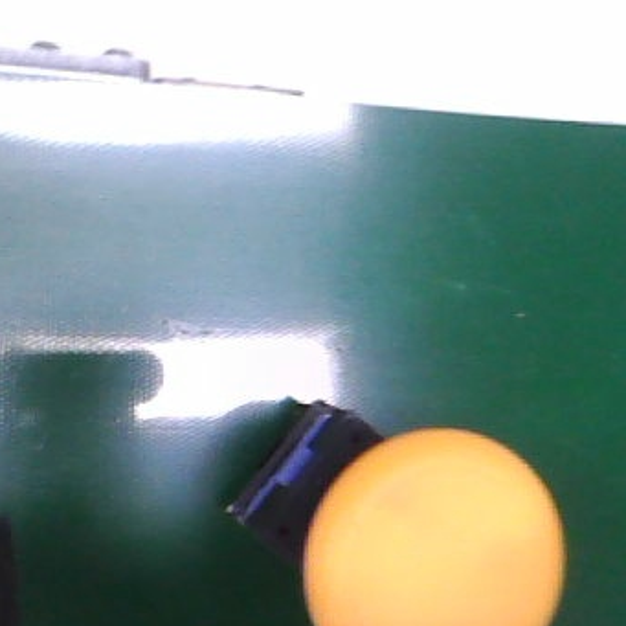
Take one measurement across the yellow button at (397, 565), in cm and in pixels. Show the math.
Real span: about 4.3 cm
Opposite edges: (303, 565), (566, 565)
Apparent span = 566 - 303 = 263 px
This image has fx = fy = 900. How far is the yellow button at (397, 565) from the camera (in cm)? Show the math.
Distance = focal length * real span / apparent span = 900 * 4.3 / 263 = 14.7 cm
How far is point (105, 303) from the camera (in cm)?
18.5
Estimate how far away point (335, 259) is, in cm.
19.7
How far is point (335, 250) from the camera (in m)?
0.197
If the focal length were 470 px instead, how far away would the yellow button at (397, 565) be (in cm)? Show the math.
Distance = focal length * real span / apparent span = 470 * 4.3 / 263 = 7.7 cm
